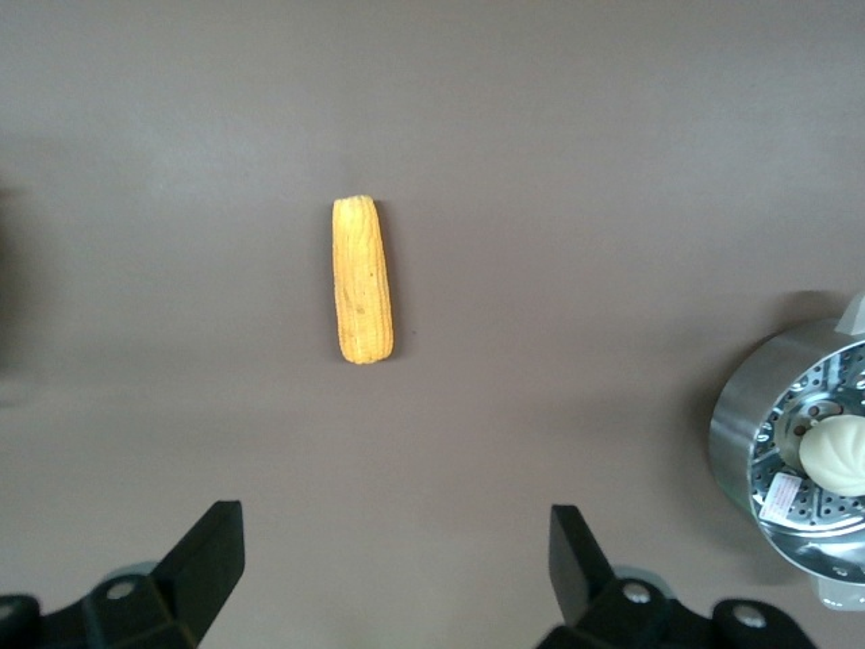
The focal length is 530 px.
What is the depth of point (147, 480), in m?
0.562
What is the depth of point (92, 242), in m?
0.514
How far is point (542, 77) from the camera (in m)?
0.471
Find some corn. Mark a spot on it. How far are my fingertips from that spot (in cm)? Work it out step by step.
Where the fingertips would meet: pixel (401, 517), depth ≈ 16.4 cm
Corn: pixel (365, 323), depth ≈ 47.5 cm
Ahead = object depth - fingertip depth = 47.5 - 16.4 = 31.1 cm
Right of the fingertips ≈ -5.3 cm
Down from the fingertips ≈ -6.2 cm
Straight-line distance = sqrt(ahead^2 + right^2 + down^2) = sqrt(31.1^2 + (-5.3)^2 + (-6.2)^2) = 32.2 cm
